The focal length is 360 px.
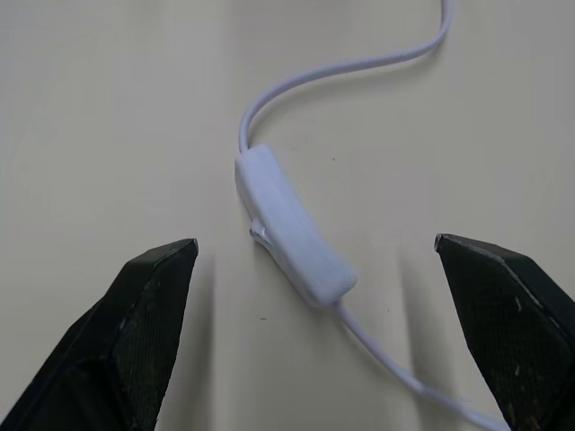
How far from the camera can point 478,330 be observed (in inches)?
3.15

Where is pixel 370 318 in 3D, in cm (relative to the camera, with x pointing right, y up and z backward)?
(3.1, -3.6, -12.4)

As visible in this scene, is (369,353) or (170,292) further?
(369,353)

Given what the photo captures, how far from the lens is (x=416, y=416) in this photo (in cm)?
11.6

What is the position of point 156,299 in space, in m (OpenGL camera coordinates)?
(-0.026, -0.018, -0.074)

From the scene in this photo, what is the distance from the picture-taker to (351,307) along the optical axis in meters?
0.125

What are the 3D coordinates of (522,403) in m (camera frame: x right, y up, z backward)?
(0.045, -0.036, -0.066)

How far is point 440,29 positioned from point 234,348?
0.589 ft

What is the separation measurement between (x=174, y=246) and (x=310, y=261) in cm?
3.9

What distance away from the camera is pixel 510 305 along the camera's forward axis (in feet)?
0.226

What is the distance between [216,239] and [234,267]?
1.2 cm

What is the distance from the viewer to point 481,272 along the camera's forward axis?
79mm

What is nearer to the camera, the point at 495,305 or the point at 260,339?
the point at 495,305

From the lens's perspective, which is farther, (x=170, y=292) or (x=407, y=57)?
(x=407, y=57)

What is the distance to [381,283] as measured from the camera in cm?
12.9

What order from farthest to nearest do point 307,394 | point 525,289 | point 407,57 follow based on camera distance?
point 407,57
point 307,394
point 525,289

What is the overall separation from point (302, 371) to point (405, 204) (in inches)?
3.00

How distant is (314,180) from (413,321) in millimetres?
64

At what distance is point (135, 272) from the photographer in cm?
7.2

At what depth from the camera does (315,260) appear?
0.346 feet

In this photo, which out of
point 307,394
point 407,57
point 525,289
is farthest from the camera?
point 407,57

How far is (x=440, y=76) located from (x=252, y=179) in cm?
11.9

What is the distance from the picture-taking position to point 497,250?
80 mm
